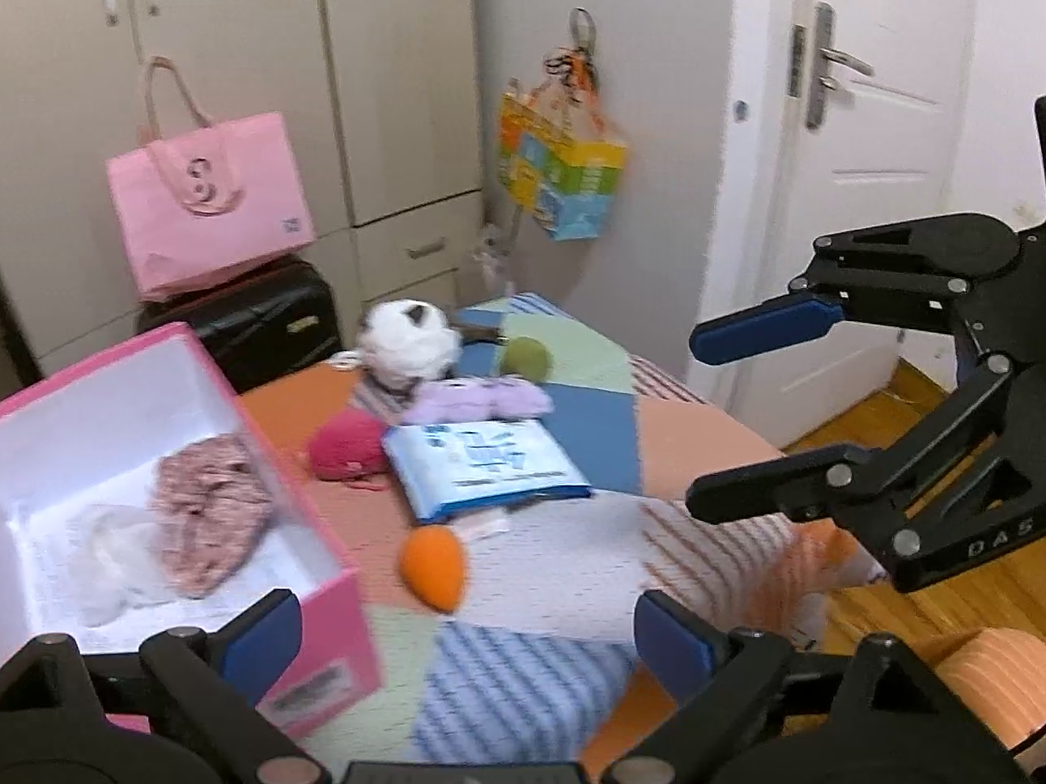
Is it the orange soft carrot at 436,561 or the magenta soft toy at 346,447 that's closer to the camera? The orange soft carrot.
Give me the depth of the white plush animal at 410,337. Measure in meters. 0.481m.
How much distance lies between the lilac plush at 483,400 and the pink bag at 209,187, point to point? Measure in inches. 29.4in.
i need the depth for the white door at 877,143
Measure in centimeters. 84.7cm.
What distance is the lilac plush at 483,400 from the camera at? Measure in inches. 17.2in.
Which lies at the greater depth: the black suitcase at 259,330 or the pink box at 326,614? The black suitcase.
